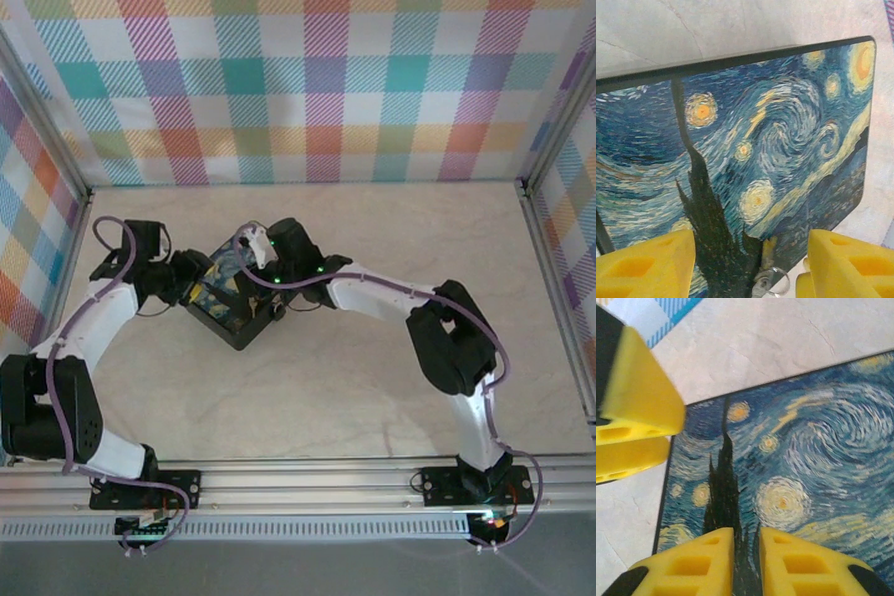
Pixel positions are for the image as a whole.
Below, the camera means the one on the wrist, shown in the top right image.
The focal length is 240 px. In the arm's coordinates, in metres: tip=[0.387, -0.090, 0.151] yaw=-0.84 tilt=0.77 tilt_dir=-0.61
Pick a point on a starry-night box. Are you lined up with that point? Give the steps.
Starry-night box: at (803, 124)
Going straight down, the gripper lands at: (687, 199)
Offset right in the image: about 0.093 m
Offset up in the image: about 0.027 m
Image right, in the arm's axes = (cos(yaw), sin(yaw)) = (cos(-0.84), sin(-0.84)) = (0.667, -0.745)
Image up, in the arm's axes = (-sin(yaw), cos(yaw)) = (0.745, 0.667)
Move = offset right * image right + offset up * image up = 0.093 * (0.667, -0.745) + 0.027 * (0.745, 0.667) = (0.082, -0.051) m
Target = tip + move = (0.387, -0.090) + (0.082, -0.051) = (0.469, -0.141) m
Length of the move = sqrt(0.082^2 + (-0.051)^2) = 0.097 m
Lined up (within 0.02 m)? 0.097 >= 0.02, so no
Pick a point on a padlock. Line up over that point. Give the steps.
Padlock: at (770, 284)
Going straight down, the gripper lands at: (687, 199)
Offset right in the image: about 0.064 m
Offset up in the image: about -0.099 m
Image right, in the arm's axes = (cos(yaw), sin(yaw)) = (cos(-0.84), sin(-0.84)) = (0.667, -0.745)
Image up, in the arm's axes = (-sin(yaw), cos(yaw)) = (0.745, 0.667)
Move = offset right * image right + offset up * image up = 0.064 * (0.667, -0.745) + (-0.099) * (0.745, 0.667) = (-0.031, -0.114) m
Target = tip + move = (0.387, -0.090) + (-0.031, -0.114) = (0.356, -0.204) m
Length of the move = sqrt((-0.031)^2 + (-0.114)^2) = 0.118 m
Lined up to begin with (within 0.02 m)? 0.118 >= 0.02, so no
